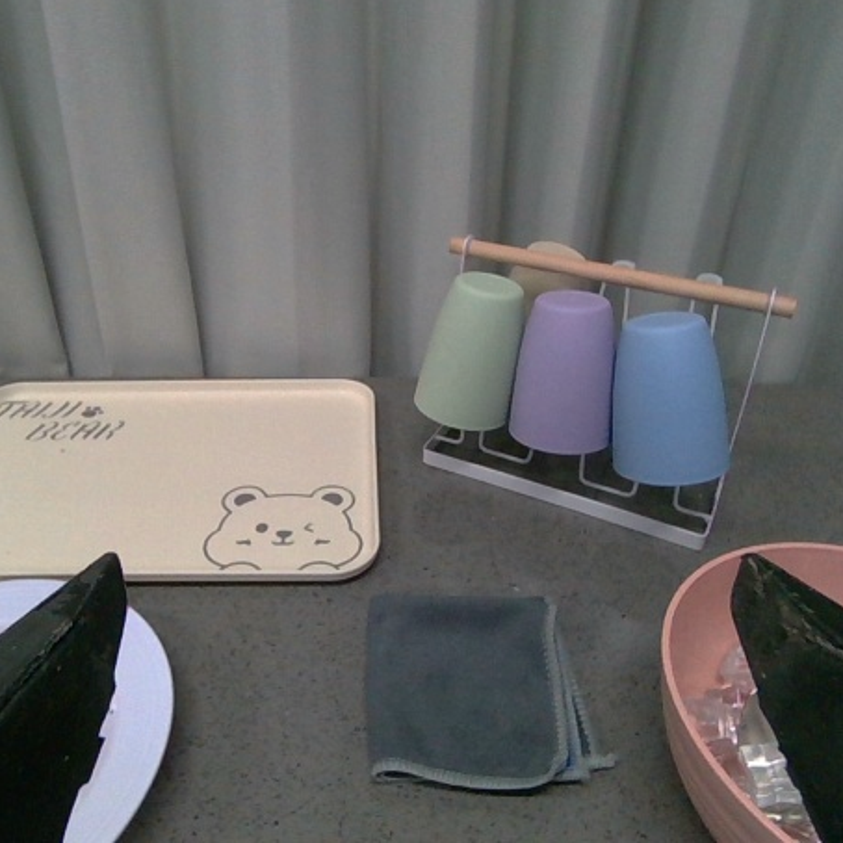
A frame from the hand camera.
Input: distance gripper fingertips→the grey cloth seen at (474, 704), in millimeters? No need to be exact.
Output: 359 mm.
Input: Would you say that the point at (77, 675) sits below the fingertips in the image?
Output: Yes.
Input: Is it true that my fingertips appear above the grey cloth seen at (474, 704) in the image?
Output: Yes.
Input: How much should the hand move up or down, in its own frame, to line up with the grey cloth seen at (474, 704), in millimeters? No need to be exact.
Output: 289 mm down.
